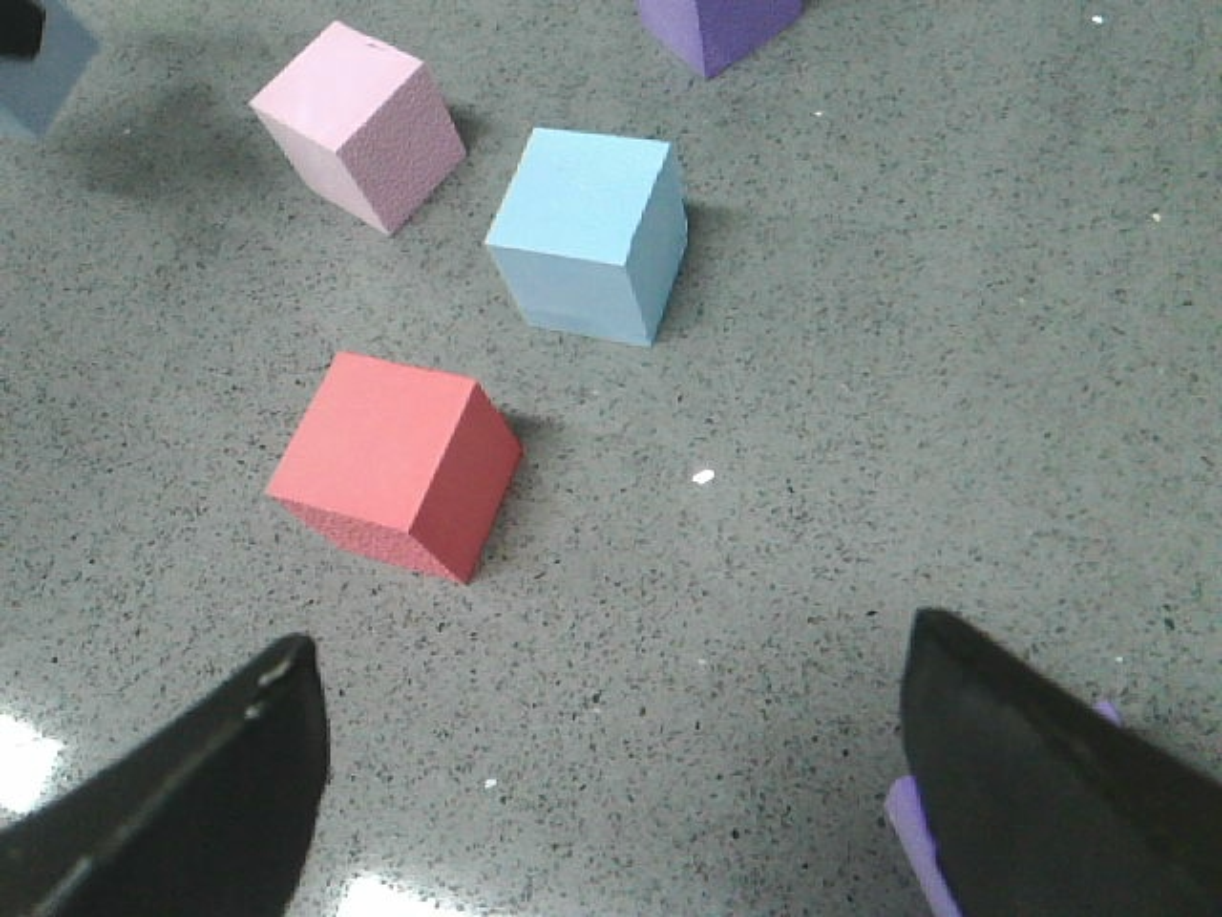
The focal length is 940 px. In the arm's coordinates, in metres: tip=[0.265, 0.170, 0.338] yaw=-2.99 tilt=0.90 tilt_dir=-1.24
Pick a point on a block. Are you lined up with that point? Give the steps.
Block: at (354, 113)
Where the gripper would land if lowered straight down: (782, 872)
Error right in the picture ≈ -0.149 m
Error up in the picture ≈ 0.304 m
Picture right, in the arm's axes = (cos(yaw), sin(yaw)) = (cos(-2.99), sin(-2.99)) = (-0.989, -0.151)
Picture up, in the arm's axes = (-sin(yaw), cos(yaw)) = (0.151, -0.989)
Move = error right * picture right + error up * picture up = -0.149 * (-0.989, -0.151) + 0.304 * (0.151, -0.989) = (0.193, -0.278) m
Goal = tip + move = (0.265, 0.170) + (0.193, -0.278) = (0.458, -0.108) m
Distance to move = sqrt(0.193^2 + (-0.278)^2) = 0.338 m
Lined up (within 0.02 m)? 0.338 >= 0.02, so no
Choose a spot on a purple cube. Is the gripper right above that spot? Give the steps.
Purple cube: at (711, 33)
Where the gripper would land if lowered straight down: (782, 872)
Error right in the picture ≈ 0.008 m, ignoring height (the point only appears left of the landing spot because of the viewpoint)
Error up in the picture ≈ 0.356 m
Picture right, in the arm's axes = (cos(yaw), sin(yaw)) = (cos(-2.99), sin(-2.99)) = (-0.989, -0.151)
Picture up, in the arm's axes = (-sin(yaw), cos(yaw)) = (0.151, -0.989)
Move = error right * picture right + error up * picture up = 0.008 * (-0.989, -0.151) + 0.356 * (0.151, -0.989) = (0.046, -0.353) m
Goal = tip + move = (0.265, 0.170) + (0.046, -0.353) = (0.311, -0.183) m
Distance to move = sqrt(0.046^2 + (-0.353)^2) = 0.356 m
Lined up (within 0.02 m)? 0.356 >= 0.02, so no
